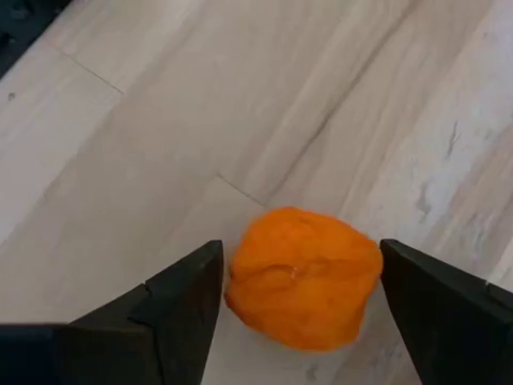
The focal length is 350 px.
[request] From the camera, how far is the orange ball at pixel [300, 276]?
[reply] 8.5 centimeters
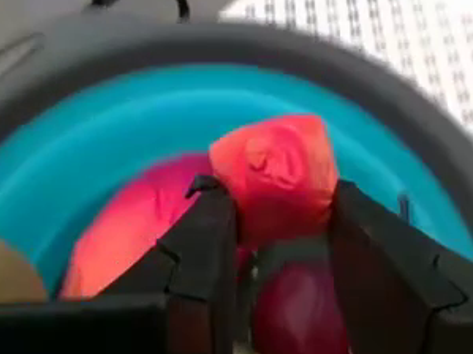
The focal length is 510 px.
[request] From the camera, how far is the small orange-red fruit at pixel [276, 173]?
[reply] 9.7 centimeters
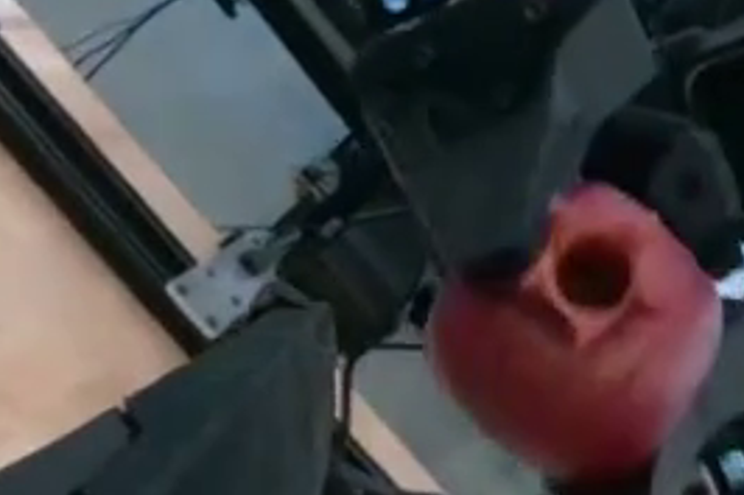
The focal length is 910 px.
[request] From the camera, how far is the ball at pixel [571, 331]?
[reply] 12.7 centimeters
